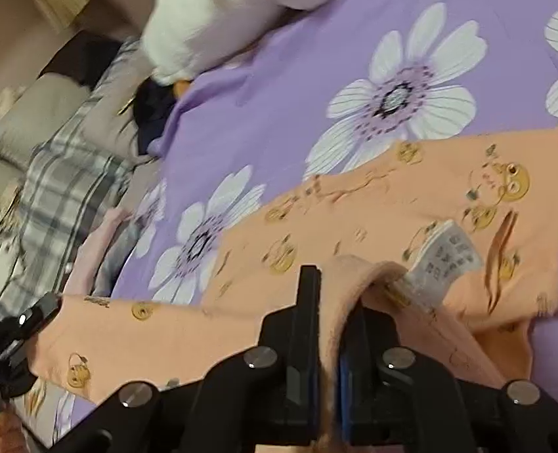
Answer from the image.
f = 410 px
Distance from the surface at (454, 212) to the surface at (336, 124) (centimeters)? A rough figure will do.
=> ~25 centimetres
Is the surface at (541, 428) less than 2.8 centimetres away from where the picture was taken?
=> no
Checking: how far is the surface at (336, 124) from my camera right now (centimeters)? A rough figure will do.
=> ~49 centimetres
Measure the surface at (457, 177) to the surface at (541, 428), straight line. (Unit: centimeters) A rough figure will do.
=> ~26 centimetres
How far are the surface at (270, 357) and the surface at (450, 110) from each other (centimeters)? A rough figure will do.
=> ~35 centimetres
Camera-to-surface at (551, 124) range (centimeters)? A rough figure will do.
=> ~25 centimetres
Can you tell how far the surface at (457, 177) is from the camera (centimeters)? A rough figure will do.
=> ~29 centimetres
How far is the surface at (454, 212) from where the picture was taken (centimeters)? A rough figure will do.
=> ~28 centimetres
